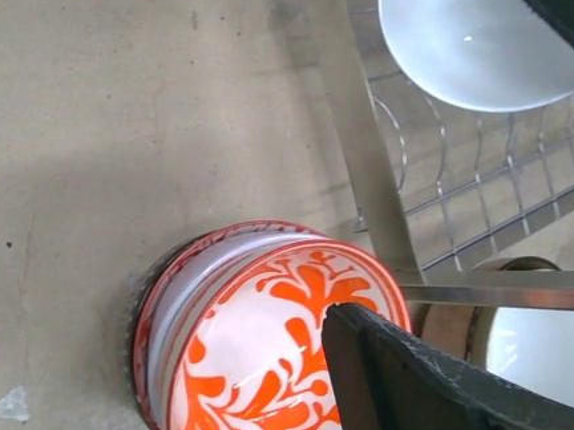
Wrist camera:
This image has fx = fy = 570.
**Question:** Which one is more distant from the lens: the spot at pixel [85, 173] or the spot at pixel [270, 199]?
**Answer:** The spot at pixel [270, 199]

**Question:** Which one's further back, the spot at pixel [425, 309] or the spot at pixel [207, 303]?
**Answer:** The spot at pixel [425, 309]

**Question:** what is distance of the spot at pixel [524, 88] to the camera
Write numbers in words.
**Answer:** Thirty centimetres

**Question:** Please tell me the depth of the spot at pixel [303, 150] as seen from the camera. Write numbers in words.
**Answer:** Thirty-seven centimetres

